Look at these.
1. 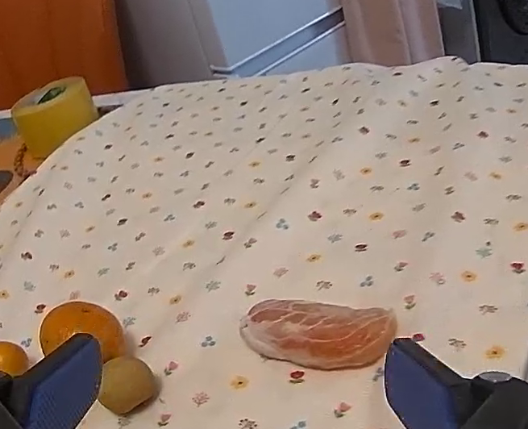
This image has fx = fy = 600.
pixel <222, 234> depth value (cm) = 36.8
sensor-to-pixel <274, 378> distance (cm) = 26.5
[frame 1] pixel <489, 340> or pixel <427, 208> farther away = pixel <427, 208>
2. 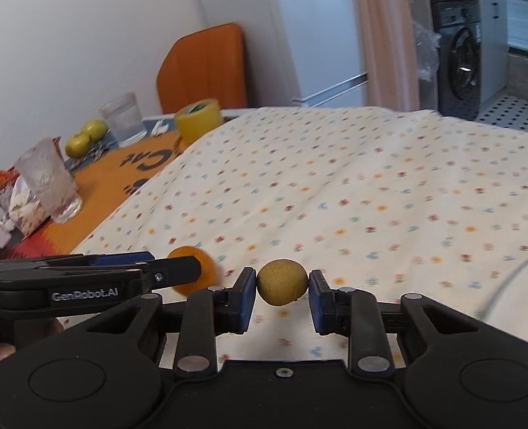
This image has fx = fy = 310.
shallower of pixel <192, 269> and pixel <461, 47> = pixel <192, 269>
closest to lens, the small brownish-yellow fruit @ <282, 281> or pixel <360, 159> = small brownish-yellow fruit @ <282, 281>
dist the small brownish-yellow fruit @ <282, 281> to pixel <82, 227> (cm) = 38.4
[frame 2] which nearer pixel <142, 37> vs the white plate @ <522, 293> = white plate @ <522, 293>
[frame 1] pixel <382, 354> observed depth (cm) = 25.7
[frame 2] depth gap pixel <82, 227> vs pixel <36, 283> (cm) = 28.4
